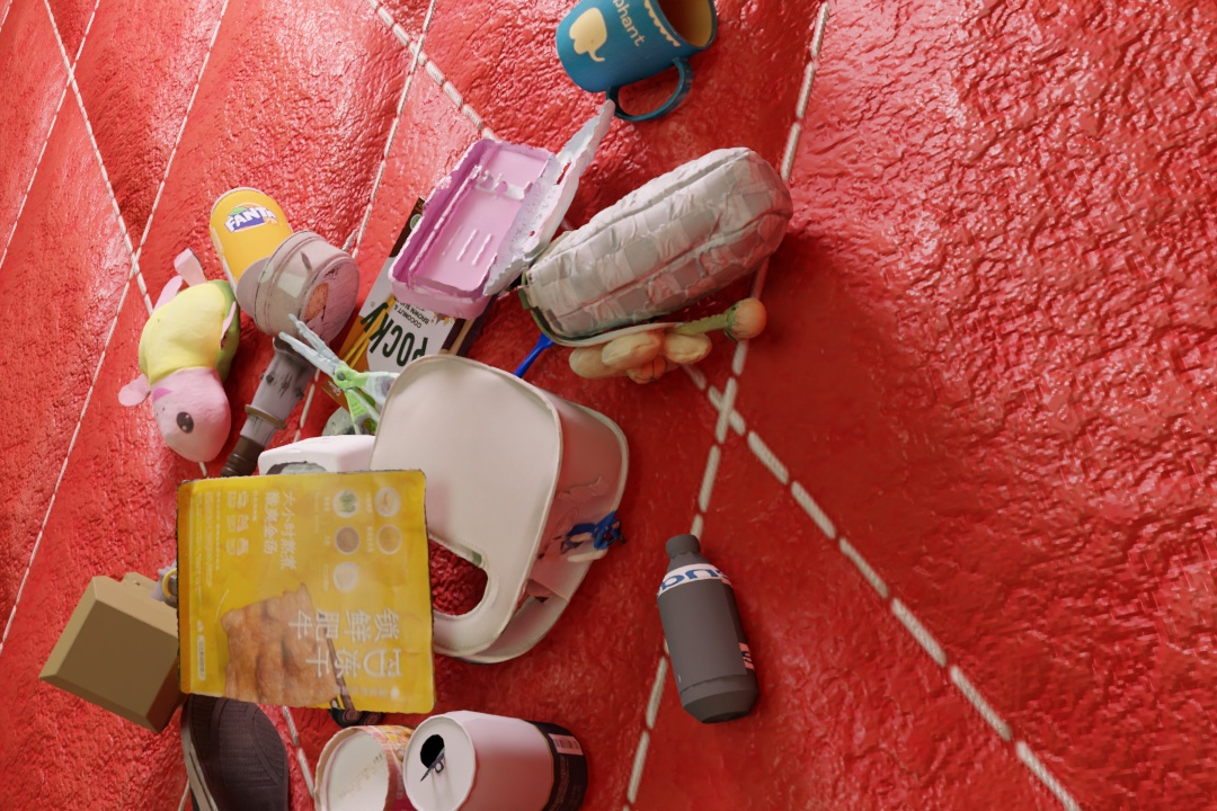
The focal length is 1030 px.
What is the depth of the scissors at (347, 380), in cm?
86.1
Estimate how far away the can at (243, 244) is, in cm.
104.5
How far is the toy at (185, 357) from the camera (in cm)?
106.8
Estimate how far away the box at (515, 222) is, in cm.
77.4
